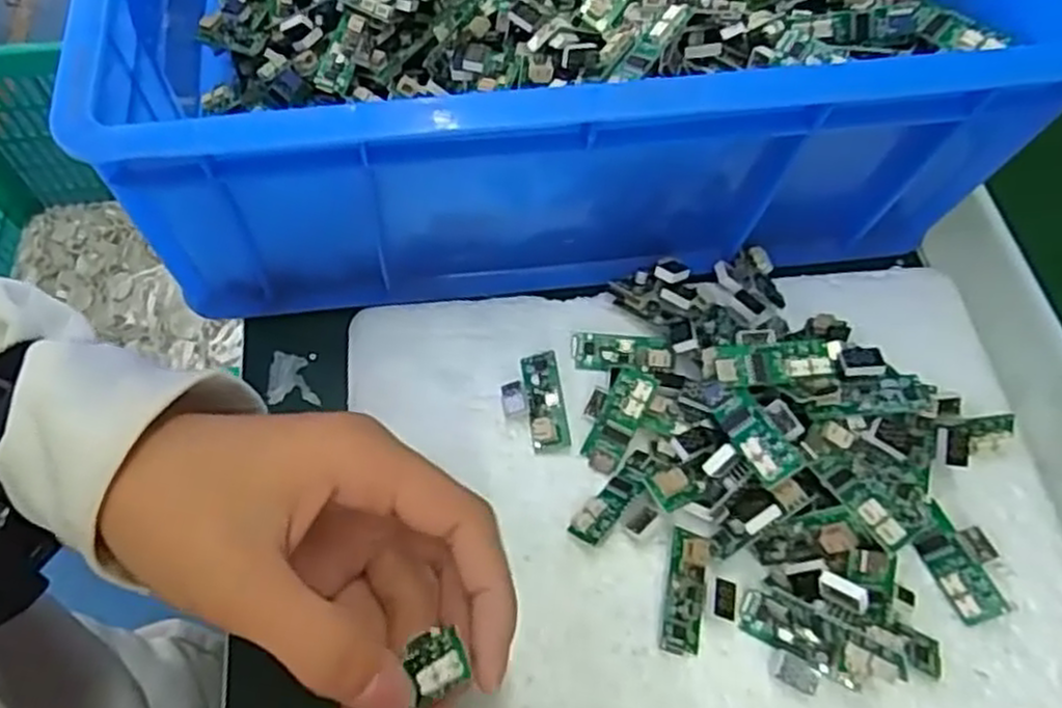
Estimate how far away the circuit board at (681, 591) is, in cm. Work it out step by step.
Edges: (693, 533), (677, 655)
Physical span ≈ 4.2 cm
Apparent span = √((693 - 677)² + (655 - 533)²) = 123 px
Focal length ≈ 780 px
Depth = focal length · physical span / apparent span = 780 · 4.2 / 123 = 26.6 cm
